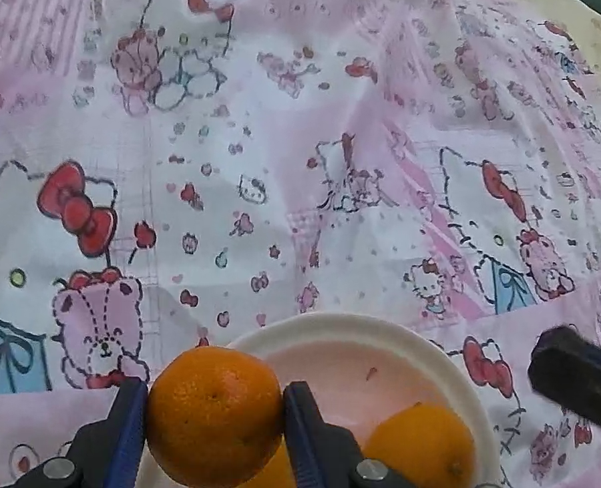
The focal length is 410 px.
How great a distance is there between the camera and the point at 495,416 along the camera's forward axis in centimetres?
22.2

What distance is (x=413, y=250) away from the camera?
26.0 cm

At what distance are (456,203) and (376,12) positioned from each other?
204mm

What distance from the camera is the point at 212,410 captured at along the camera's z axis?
0.098 meters

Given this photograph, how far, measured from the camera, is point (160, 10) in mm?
271

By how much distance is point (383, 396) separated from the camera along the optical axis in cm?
21.2

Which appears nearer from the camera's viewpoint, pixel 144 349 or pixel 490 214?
pixel 144 349

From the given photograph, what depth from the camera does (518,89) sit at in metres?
0.413

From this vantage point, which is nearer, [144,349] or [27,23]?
[144,349]

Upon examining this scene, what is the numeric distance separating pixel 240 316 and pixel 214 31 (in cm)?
22.3

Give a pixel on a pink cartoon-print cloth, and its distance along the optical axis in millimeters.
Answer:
(212,127), 239 millimeters

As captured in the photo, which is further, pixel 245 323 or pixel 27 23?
pixel 27 23

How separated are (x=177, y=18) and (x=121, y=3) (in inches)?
2.09

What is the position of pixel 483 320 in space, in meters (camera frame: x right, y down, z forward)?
(0.125, 0.047, 0.255)

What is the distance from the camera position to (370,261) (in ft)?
0.806

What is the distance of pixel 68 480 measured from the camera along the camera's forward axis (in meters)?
0.060

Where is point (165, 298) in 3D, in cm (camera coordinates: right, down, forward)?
(-6.4, 2.6, 18.6)

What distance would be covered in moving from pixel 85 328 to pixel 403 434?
156 mm
